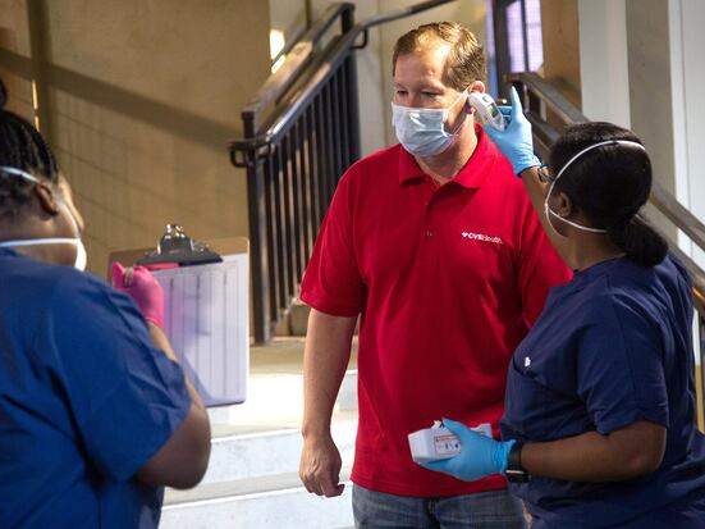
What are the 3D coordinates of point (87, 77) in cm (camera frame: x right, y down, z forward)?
(-142, -100, 1044)

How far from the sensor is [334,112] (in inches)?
372

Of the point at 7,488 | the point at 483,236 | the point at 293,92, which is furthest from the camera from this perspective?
the point at 293,92

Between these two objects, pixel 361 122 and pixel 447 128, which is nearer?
pixel 447 128

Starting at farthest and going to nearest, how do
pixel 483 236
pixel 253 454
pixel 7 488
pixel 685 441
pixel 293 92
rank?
pixel 293 92 → pixel 253 454 → pixel 483 236 → pixel 685 441 → pixel 7 488

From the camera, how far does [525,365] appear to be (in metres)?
3.13

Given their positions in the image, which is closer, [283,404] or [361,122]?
[283,404]

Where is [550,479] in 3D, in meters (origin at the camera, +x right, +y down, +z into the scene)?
(0.32, 0.34, 3.12)

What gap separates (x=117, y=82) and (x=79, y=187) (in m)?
0.63

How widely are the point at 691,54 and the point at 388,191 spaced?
3.64m

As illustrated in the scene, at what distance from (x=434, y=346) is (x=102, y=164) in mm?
7077

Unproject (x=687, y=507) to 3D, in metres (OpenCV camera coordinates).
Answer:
(0.52, 0.38, 3.04)

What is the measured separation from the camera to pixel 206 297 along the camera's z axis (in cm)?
334

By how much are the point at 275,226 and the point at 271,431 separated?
2269 mm

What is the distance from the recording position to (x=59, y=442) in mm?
2357

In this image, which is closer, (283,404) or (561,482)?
(561,482)

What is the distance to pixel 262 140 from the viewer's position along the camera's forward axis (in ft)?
27.2

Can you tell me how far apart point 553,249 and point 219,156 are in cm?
655

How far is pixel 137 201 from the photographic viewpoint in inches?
410

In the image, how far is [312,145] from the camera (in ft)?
30.0

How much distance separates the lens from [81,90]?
34.3 ft

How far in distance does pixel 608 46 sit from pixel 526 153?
12.0 ft

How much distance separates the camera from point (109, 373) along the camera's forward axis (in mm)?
2338
